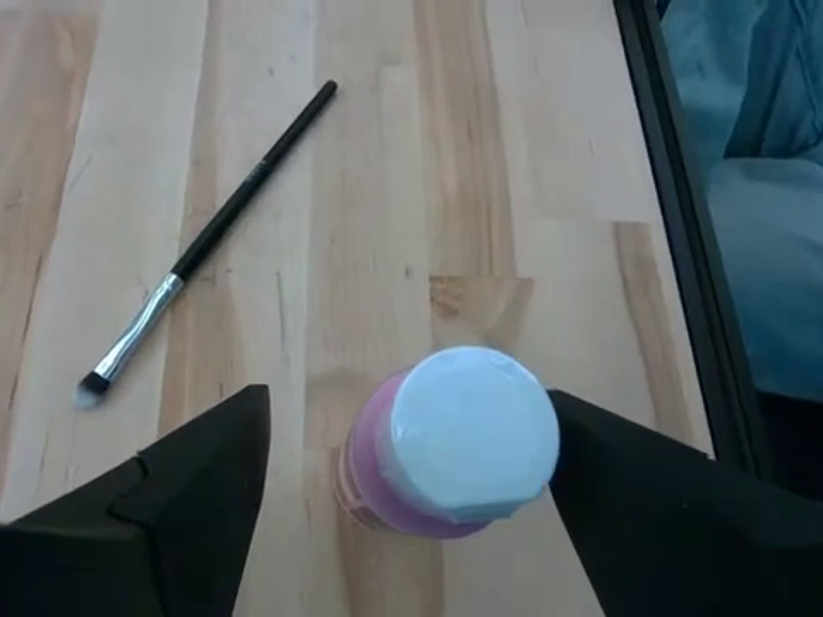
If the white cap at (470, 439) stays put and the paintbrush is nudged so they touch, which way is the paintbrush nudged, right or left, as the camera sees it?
right
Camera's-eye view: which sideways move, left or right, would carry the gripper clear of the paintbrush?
right
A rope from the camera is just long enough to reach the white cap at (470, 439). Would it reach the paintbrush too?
no
